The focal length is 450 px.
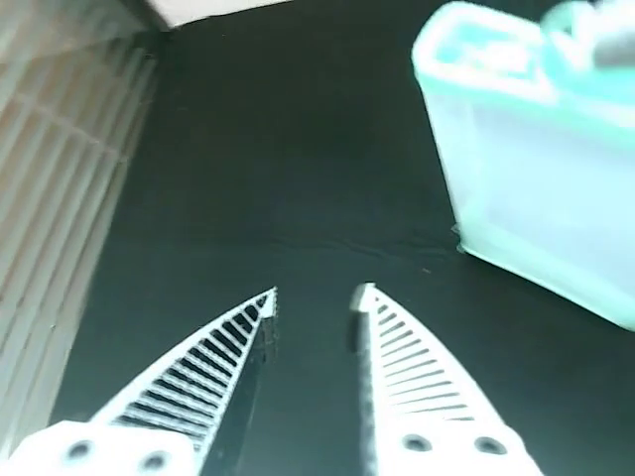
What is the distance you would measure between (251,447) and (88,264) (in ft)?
0.972

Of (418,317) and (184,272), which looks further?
(184,272)

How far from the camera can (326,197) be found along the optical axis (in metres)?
0.407

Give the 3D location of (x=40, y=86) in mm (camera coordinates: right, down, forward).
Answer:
(-289, -158, 469)

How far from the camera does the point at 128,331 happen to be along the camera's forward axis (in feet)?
1.479

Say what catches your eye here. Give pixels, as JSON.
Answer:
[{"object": "pouch", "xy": [536, 168]}]

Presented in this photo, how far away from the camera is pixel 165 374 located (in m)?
0.097

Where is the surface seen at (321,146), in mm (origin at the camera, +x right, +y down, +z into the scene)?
(5, -88, 429)

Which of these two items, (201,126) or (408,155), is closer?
(408,155)

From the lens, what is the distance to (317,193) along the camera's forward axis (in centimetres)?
41.3

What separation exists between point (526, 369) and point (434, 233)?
11.6 centimetres

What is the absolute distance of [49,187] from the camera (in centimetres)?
48.1

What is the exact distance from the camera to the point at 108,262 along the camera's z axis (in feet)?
1.637

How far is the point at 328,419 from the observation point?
33.9 centimetres

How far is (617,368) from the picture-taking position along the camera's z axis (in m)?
0.278

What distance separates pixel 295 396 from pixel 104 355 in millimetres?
219

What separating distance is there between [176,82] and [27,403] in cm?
39.5
